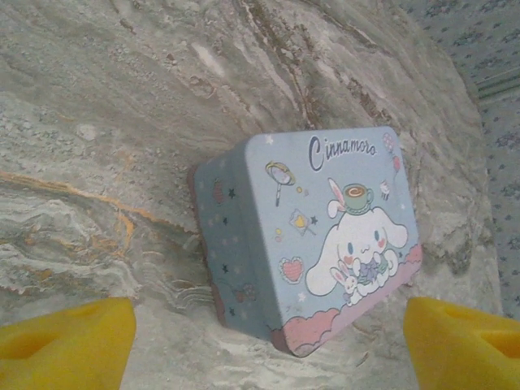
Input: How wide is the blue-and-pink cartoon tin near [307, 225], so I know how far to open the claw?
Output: 13 cm
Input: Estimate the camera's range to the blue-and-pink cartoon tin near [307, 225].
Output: 19 cm
